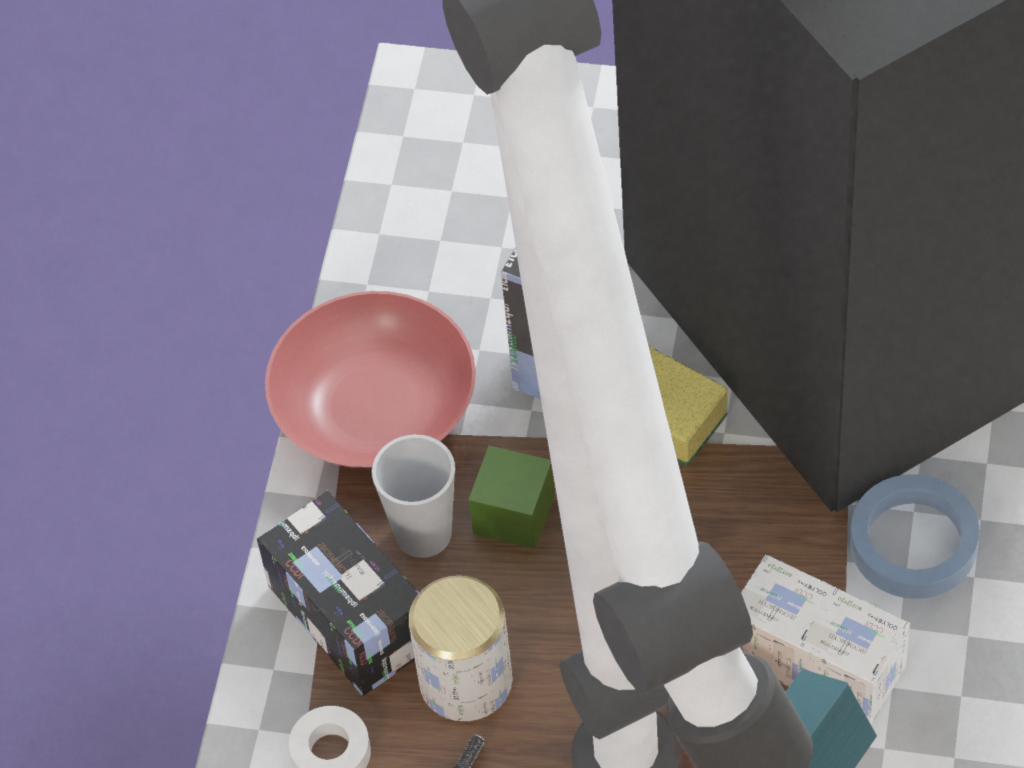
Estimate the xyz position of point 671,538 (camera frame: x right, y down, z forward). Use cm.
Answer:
(9.1, 8.8, 181.7)

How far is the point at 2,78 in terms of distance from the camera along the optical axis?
151.08 inches

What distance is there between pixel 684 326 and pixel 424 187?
0.28 metres

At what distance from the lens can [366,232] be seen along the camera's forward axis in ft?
9.15

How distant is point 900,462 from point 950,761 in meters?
0.26

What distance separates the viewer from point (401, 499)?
259.9 cm

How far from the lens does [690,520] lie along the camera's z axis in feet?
6.01

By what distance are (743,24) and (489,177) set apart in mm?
592

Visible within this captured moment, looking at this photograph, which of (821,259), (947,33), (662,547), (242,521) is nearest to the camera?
(662,547)

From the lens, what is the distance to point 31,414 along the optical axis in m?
3.57

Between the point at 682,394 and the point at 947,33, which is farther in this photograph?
the point at 682,394

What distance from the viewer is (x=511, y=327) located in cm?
260.7

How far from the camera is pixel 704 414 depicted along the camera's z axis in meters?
2.61

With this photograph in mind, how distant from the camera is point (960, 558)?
8.351 feet

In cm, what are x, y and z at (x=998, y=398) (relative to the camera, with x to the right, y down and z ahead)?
(40.0, 1.2, 261.6)

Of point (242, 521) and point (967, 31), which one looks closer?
point (967, 31)

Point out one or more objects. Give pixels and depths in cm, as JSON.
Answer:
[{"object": "cube", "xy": [512, 497], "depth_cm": 256.4}]

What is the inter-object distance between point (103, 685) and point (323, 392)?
0.80m
